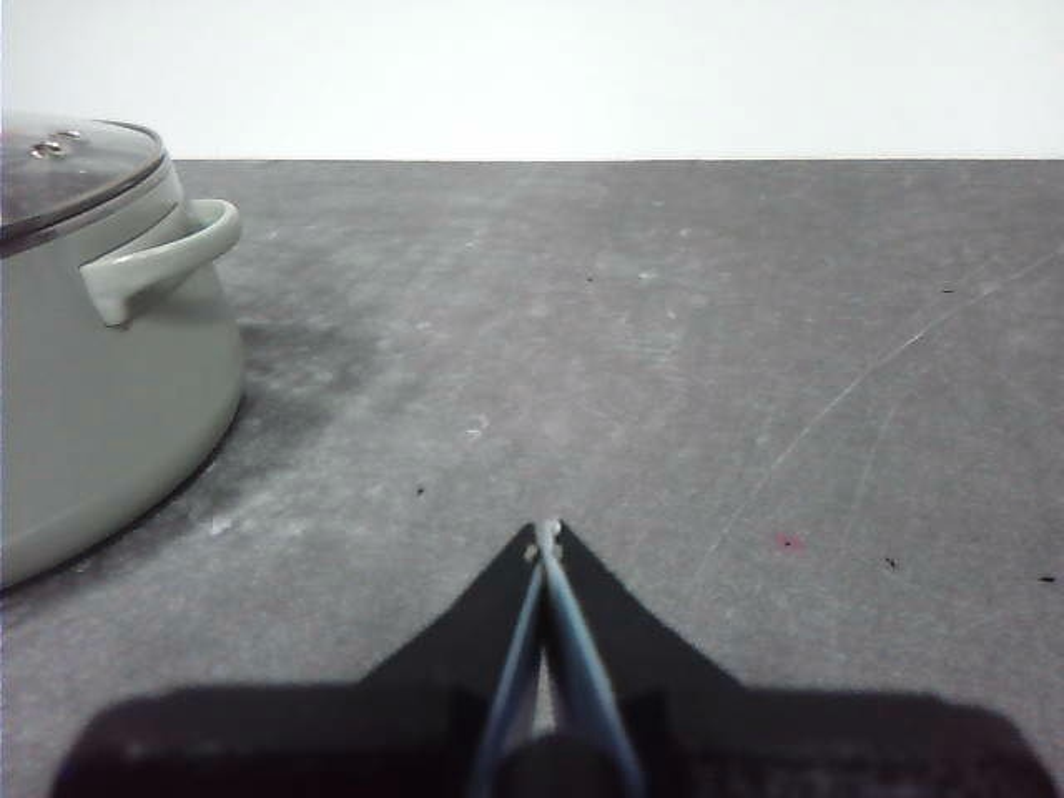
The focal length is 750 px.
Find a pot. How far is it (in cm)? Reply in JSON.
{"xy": [92, 349], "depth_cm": 27.5}
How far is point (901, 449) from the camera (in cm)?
33.5
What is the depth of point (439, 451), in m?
0.362
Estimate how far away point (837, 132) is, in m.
0.696
